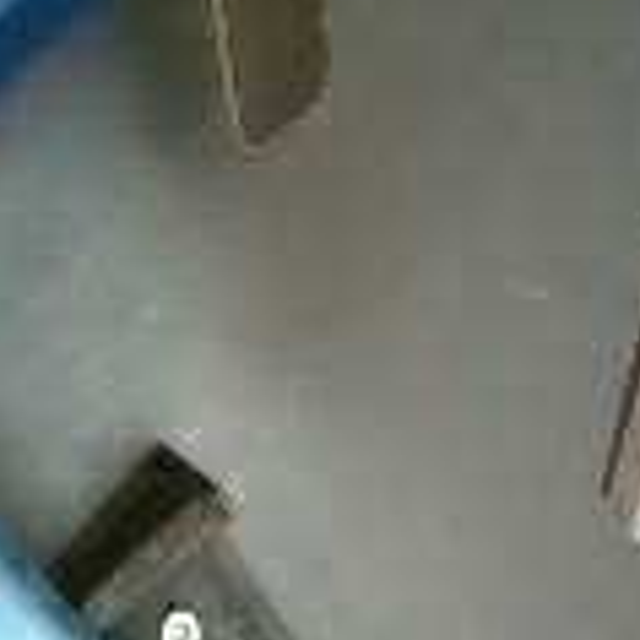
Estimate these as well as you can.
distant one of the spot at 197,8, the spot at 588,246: the spot at 588,246
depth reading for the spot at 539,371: 10.9 inches
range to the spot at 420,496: 10.3 inches
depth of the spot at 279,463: 9.8 inches
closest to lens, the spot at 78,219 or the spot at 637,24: the spot at 78,219
